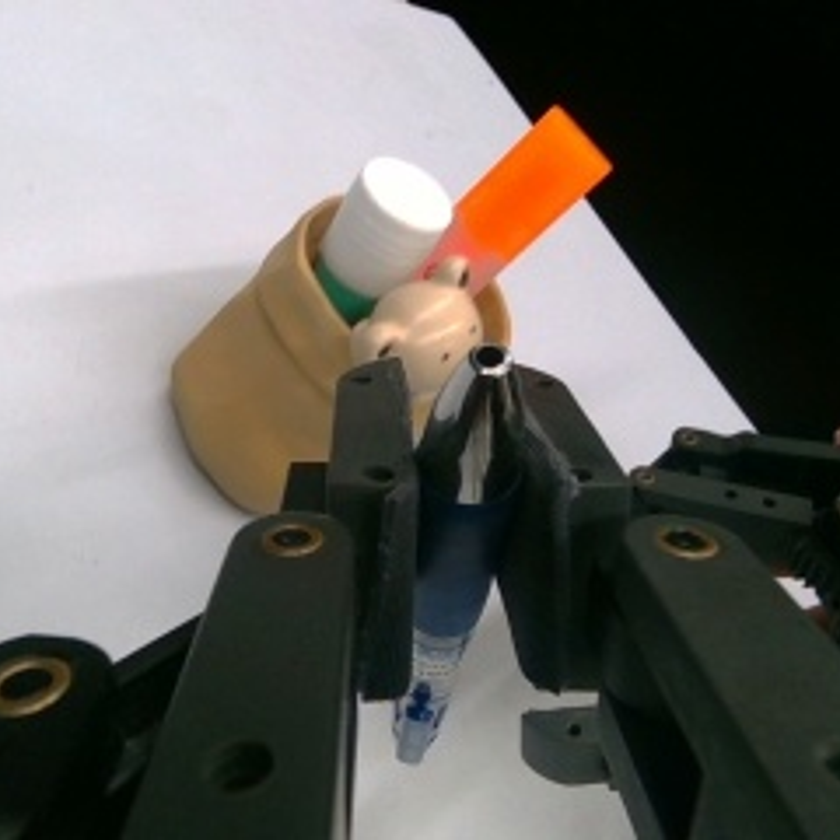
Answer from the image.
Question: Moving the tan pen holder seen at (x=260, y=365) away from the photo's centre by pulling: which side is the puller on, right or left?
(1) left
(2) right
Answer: 1

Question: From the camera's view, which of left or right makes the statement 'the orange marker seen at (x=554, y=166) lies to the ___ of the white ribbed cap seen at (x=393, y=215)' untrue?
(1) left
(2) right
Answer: 1

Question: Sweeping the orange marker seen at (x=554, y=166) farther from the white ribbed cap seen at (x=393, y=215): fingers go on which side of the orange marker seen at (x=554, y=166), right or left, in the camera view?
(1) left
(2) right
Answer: 1

